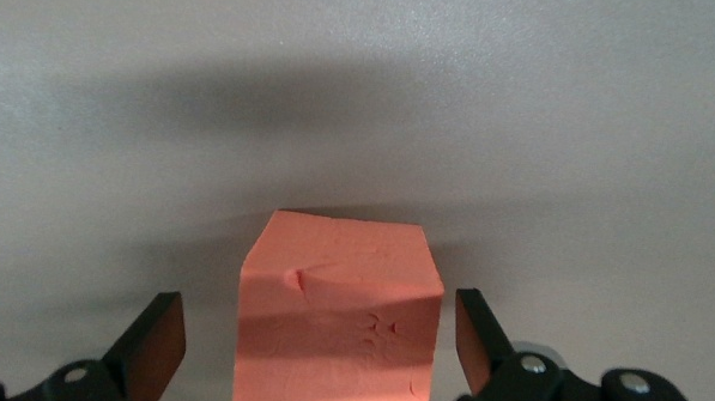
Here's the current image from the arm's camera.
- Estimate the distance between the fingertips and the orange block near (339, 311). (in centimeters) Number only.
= 2.5
